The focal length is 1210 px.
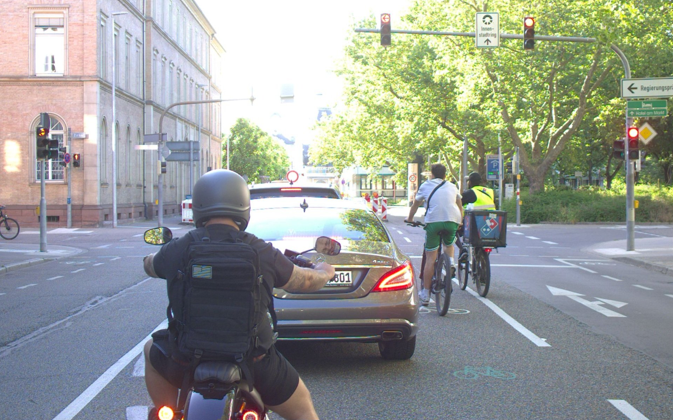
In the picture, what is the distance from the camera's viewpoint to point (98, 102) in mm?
48279

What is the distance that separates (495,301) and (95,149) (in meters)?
34.1

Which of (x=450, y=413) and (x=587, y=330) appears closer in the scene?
(x=450, y=413)

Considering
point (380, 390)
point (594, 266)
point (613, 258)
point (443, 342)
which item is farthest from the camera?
point (613, 258)

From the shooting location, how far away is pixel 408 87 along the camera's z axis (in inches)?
3002

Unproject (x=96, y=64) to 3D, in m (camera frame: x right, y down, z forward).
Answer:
(-9.59, -5.80, 48.22)

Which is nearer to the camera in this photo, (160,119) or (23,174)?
(23,174)

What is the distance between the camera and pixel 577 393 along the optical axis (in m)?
9.15

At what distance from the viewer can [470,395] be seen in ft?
29.4

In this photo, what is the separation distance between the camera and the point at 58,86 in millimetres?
48316

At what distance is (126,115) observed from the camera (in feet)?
160

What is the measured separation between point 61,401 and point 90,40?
4114 cm

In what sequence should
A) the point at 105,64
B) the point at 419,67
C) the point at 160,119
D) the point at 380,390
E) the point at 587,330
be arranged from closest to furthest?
the point at 380,390, the point at 587,330, the point at 105,64, the point at 160,119, the point at 419,67

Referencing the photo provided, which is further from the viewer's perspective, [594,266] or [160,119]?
[160,119]

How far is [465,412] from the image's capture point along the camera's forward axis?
8.29m

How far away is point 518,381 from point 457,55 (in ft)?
165

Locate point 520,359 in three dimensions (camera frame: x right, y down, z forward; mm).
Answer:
(1659, 1348, 10895)

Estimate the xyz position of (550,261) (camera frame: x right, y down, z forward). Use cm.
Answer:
(466, 112, 2629)

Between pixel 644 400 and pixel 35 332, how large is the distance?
282 inches

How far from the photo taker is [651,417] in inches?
325

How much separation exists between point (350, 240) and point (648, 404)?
2739mm

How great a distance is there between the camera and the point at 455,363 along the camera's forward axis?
10683mm

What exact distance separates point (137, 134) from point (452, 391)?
4744 cm
